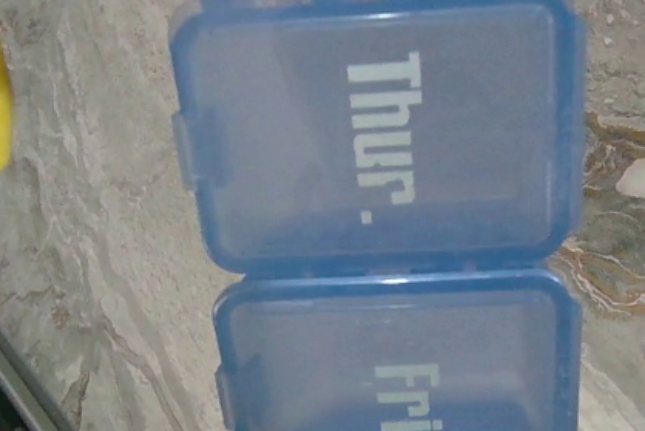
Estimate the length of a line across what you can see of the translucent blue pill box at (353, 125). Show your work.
Actual size ≈ 4.2 cm
Edge pixels: (176, 133), (580, 116)
Apparent size = √((580 - 176)² + (133 - 116)²) = 404 px
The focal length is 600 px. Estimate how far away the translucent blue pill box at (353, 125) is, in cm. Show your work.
Depth = focal length × actual size / apparent size = 600 × 4.2 / 404 = 6.2 cm
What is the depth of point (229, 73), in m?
0.061
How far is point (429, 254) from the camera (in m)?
0.064
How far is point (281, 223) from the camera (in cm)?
6.4
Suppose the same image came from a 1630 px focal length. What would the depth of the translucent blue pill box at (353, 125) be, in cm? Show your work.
Depth = focal length × actual size / apparent size = 1630 × 4.2 / 404 = 16.9 cm
